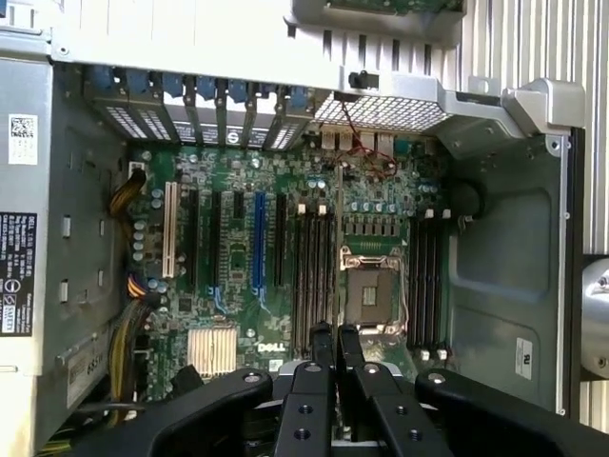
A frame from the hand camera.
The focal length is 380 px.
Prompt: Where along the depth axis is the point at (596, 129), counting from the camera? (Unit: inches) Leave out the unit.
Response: 18.6

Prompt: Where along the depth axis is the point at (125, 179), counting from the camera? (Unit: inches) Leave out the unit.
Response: 13.2

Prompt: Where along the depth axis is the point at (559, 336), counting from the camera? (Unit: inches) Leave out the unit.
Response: 10.3

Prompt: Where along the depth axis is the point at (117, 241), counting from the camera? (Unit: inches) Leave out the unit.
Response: 12.6

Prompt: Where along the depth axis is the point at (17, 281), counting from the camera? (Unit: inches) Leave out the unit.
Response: 7.5

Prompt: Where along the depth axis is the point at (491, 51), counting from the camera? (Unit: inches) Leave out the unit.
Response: 17.4

